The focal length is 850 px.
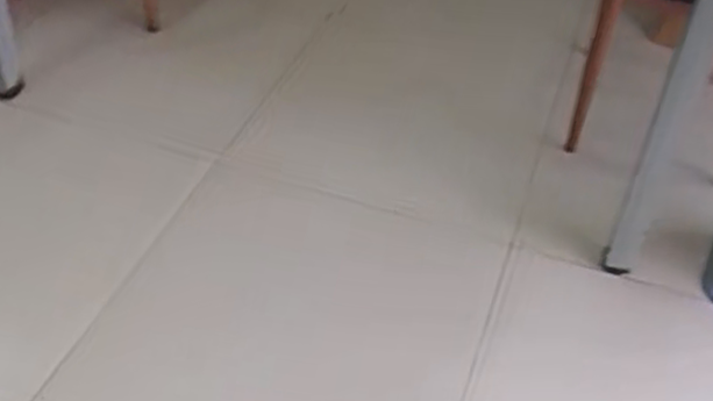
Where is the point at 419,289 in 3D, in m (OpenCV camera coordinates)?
(0.117, 0.166, 1.575)

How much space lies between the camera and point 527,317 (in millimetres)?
1513

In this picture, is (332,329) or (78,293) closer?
(332,329)

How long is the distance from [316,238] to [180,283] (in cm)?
26.2

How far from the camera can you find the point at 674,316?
144.5 centimetres

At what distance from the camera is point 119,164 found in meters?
1.65

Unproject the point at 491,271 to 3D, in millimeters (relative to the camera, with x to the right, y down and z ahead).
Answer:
(246, 130, 1542)

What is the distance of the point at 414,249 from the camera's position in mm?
1578

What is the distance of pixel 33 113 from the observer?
1.64m

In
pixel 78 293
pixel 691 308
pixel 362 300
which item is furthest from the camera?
pixel 78 293

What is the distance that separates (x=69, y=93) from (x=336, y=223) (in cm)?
55.0

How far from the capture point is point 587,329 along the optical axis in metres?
1.48

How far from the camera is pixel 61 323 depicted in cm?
181.4

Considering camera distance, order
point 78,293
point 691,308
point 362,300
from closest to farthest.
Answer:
point 691,308 < point 362,300 < point 78,293

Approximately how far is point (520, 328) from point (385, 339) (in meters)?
0.25

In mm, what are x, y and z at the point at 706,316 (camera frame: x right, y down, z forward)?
(610, 203, 1444)

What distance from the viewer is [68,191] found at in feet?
5.68

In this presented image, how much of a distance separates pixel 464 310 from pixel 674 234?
1.308 ft

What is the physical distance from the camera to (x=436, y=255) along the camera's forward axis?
1567mm

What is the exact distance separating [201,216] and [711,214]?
962 mm

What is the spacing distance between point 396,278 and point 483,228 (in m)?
0.19

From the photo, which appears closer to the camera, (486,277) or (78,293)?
(486,277)

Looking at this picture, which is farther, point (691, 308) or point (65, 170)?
point (65, 170)
